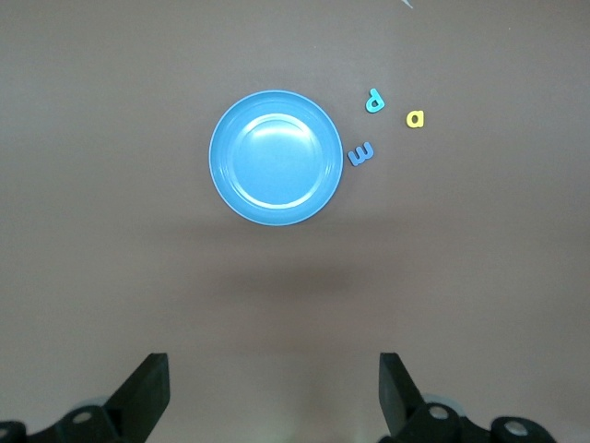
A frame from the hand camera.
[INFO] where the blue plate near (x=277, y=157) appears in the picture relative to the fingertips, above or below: above
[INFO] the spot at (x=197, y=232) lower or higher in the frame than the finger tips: higher
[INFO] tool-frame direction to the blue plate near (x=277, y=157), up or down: up
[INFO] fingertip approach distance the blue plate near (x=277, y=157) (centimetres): 39
